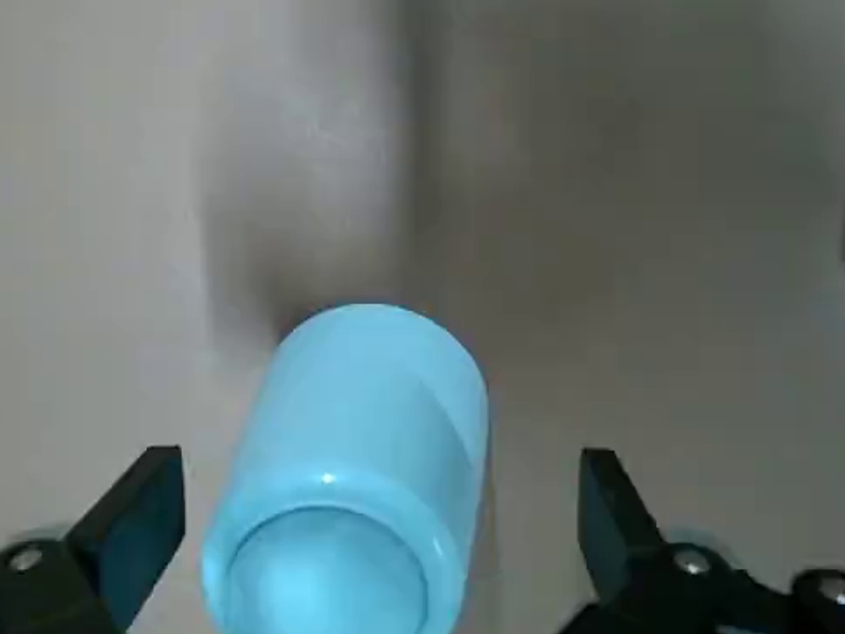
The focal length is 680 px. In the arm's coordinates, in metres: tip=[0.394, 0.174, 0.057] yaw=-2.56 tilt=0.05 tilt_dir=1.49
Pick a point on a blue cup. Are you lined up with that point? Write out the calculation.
Blue cup: pixel (350, 488)
Where the gripper would land: (386, 463)
Error right in the image: about -0.004 m
Error up in the image: about 0.008 m (as if seen from straight overhead; perspective puts the point's pixel below the landing spot)
Image right, in the arm's axes = (cos(yaw), sin(yaw)) = (cos(-2.56), sin(-2.56)) = (-0.836, -0.549)
Image up, in the arm's axes = (-sin(yaw), cos(yaw)) = (0.549, -0.836)
Move = error right * image right + error up * image up = -0.004 * (-0.836, -0.549) + 0.008 * (0.549, -0.836) = (0.008, -0.004) m
New position = tip + move = (0.394, 0.174) + (0.008, -0.004) = (0.402, 0.170) m
Length of the move = sqrt(0.008^2 + (-0.004)^2) = 0.009 m
Lined up (within 0.02 m)? 0.009 < 0.02, so yes
